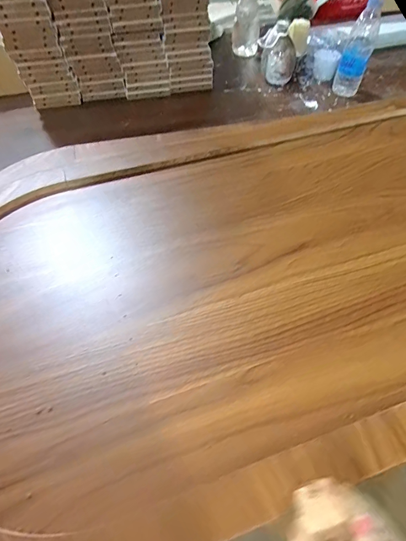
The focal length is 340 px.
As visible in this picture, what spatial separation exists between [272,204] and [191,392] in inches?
11.93

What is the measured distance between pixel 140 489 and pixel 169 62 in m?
0.884

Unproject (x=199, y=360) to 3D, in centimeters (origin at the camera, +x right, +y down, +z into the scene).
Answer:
(-0.4, 10.1, 38.5)

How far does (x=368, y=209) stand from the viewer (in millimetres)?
517

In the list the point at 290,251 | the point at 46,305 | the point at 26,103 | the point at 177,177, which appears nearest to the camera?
the point at 46,305

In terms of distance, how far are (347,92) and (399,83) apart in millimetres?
159

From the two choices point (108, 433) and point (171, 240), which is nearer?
point (108, 433)

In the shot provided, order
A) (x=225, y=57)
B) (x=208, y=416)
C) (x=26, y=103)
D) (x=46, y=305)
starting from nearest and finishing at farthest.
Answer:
(x=208, y=416) → (x=46, y=305) → (x=26, y=103) → (x=225, y=57)

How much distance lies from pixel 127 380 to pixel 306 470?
0.197 metres

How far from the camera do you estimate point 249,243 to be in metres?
0.479

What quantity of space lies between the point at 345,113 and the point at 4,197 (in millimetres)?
614

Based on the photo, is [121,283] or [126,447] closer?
[126,447]

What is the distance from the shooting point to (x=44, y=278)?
17.56 inches

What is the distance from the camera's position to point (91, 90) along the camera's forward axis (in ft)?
2.785

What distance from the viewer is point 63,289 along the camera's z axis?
438mm

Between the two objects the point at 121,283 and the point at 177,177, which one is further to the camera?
the point at 177,177

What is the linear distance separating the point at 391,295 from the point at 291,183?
23.0 centimetres

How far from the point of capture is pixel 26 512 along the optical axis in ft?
0.998

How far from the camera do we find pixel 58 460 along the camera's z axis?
1.075 feet

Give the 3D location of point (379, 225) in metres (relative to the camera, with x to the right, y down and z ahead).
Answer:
(0.257, -0.065, 0.496)

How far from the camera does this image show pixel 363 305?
421mm

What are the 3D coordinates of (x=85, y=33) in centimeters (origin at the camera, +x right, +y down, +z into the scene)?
(-26.0, -52.3, 74.2)

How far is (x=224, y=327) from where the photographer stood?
40.7 centimetres
